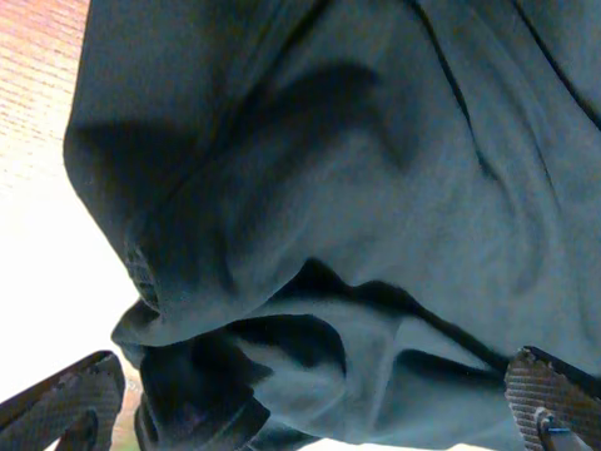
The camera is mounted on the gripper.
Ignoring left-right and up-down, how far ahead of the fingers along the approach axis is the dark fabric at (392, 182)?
10.5 cm
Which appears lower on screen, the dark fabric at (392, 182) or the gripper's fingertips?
the gripper's fingertips
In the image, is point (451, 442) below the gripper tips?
yes
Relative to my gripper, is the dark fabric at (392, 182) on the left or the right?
right
